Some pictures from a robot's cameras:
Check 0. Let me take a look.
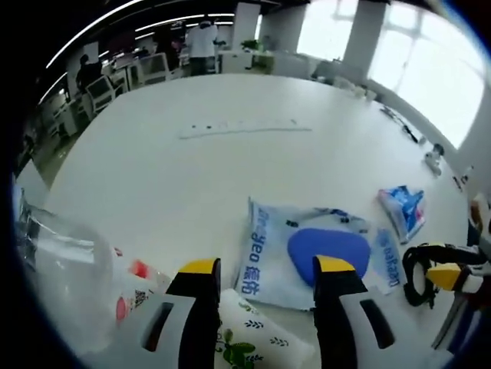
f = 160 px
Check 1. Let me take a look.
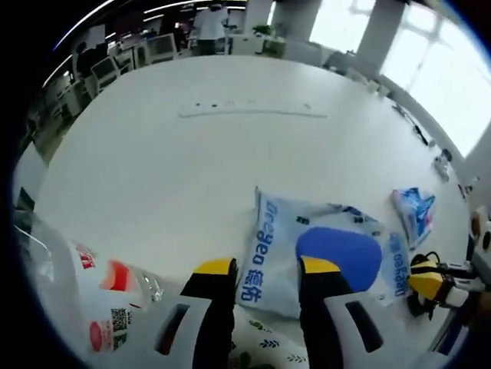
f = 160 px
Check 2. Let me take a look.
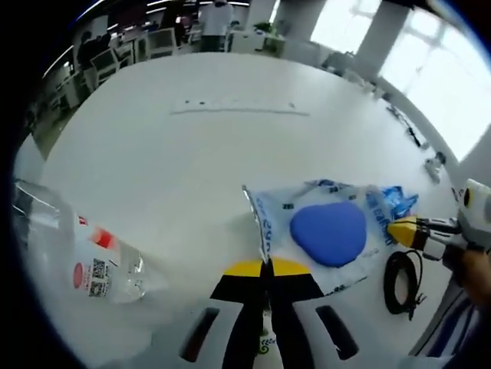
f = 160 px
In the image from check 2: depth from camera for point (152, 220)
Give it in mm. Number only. 151
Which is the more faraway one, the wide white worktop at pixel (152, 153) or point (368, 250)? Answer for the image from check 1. wide white worktop at pixel (152, 153)
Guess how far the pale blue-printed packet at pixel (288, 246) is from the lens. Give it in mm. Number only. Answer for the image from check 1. 140
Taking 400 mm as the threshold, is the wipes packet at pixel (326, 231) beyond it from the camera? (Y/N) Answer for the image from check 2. N
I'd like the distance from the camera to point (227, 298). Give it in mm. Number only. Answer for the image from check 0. 97
